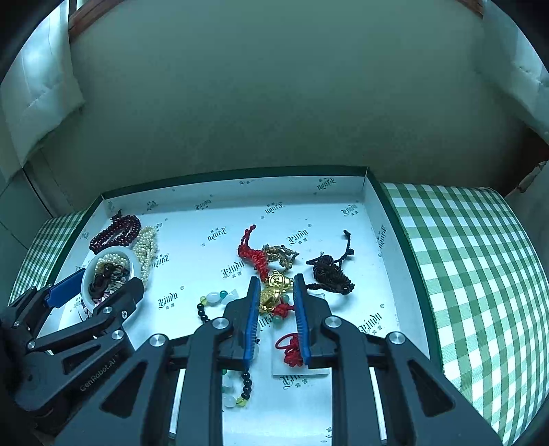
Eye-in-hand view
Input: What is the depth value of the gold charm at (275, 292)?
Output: 13.4cm.
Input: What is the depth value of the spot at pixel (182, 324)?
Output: 13.0cm.
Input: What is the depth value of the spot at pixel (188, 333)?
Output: 12.5cm.
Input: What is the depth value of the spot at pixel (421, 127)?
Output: 29.5cm.
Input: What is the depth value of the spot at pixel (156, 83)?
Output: 24.9cm.
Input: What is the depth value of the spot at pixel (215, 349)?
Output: 6.3cm.
